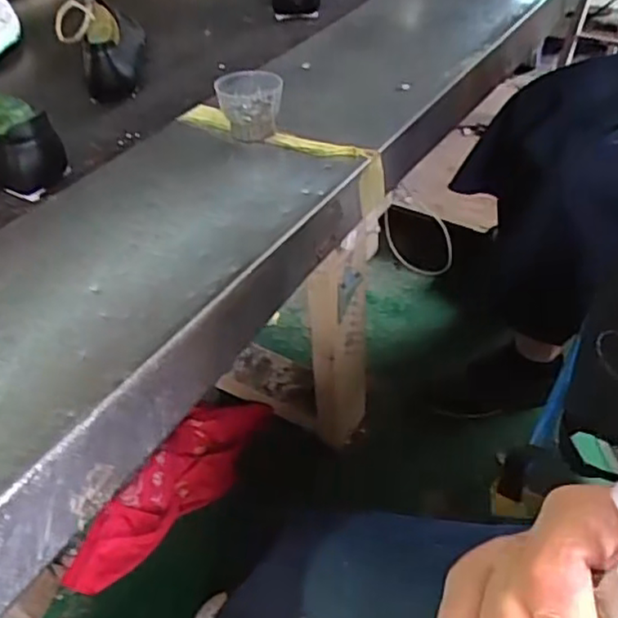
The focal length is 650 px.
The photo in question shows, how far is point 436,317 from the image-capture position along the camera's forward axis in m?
1.432

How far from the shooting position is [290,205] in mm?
544

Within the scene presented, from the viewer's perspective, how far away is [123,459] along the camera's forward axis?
0.401 meters

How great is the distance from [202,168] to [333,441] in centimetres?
67.7

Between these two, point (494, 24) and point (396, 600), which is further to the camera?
point (494, 24)

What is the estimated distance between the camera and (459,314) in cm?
143.5

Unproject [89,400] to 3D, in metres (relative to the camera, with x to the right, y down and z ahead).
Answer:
(-0.138, 0.057, 0.406)

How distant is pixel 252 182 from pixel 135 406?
0.256 meters

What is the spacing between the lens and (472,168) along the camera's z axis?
1028 mm

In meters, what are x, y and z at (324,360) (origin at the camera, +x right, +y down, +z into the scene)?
(0.024, 0.080, 0.990)

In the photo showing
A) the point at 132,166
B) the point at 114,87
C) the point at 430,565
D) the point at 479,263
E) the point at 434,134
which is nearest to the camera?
the point at 430,565

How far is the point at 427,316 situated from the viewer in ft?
4.707

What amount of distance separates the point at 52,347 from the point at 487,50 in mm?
628

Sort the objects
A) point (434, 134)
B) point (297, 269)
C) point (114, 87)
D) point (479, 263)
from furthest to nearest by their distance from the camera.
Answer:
1. point (479, 263)
2. point (114, 87)
3. point (434, 134)
4. point (297, 269)

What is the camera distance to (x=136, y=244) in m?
0.521

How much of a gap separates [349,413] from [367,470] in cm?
19.7

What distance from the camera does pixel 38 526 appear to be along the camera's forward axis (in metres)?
0.362

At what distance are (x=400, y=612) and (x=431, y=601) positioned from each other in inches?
0.94

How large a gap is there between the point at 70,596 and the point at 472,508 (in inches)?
26.63

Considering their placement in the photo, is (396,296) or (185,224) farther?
(396,296)

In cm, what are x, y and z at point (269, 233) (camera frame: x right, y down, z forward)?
(-3.2, -6.1, 51.8)

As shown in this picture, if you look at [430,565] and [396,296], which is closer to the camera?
[430,565]

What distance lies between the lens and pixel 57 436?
38.5 cm
